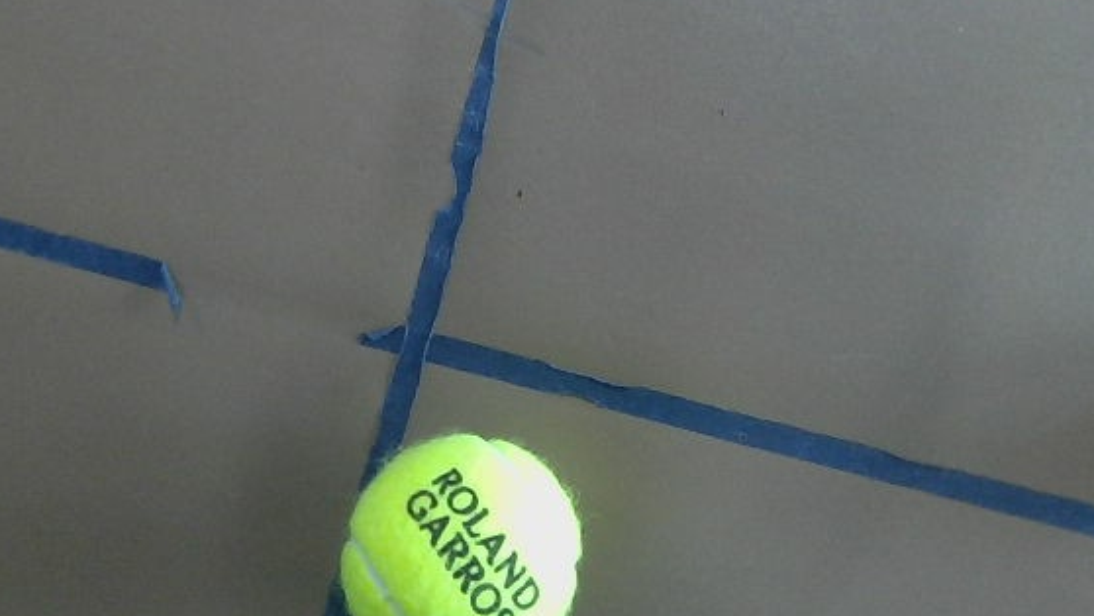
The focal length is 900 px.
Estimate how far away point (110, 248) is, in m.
0.312
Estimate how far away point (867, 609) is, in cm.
29.9
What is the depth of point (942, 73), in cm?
31.0
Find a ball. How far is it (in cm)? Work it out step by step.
Location: (461, 554)
Edge pixels: (348, 541), (574, 578)
Span in the image = sqrt((574 - 348)^2 + (578 - 541)^2) = 229 px
True span ≈ 6.5 cm
Distance = focal length * true span / span in the image = 900 * 6.5 / 229 = 25.5 cm
